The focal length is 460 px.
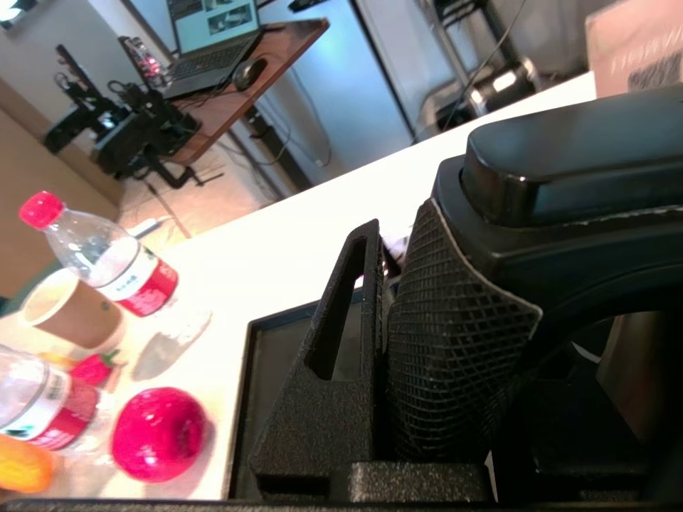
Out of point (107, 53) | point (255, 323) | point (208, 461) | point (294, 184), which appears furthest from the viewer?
point (107, 53)

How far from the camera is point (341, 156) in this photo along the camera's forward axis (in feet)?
6.544

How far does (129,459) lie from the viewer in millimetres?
398

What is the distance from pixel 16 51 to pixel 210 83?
2.385 m

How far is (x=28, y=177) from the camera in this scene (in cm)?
244.1

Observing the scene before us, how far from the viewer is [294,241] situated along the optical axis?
1.875ft

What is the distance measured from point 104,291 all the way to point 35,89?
298.6 cm

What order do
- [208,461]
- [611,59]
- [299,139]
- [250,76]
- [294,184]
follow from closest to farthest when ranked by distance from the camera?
[611,59]
[208,461]
[250,76]
[294,184]
[299,139]

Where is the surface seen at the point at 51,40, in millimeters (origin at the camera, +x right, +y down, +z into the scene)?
(-1872, -1404, 3162)

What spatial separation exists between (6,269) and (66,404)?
2.105 meters

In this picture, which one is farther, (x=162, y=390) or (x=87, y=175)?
(x=87, y=175)

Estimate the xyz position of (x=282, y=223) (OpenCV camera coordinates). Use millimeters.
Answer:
(-75, -42, 607)

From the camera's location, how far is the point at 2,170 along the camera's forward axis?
2327mm

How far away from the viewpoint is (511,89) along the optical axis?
3.969 ft

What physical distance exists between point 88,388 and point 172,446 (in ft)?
0.394

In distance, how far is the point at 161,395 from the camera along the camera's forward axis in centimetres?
42.4

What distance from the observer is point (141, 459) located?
397mm

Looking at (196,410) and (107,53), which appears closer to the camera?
(196,410)

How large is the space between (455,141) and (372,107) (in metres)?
1.364

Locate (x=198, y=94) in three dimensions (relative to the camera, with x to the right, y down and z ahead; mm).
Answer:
(-364, -415, 1217)

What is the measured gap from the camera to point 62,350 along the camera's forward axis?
0.655 metres

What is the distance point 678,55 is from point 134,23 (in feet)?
5.490

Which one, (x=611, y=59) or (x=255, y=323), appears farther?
(x=255, y=323)
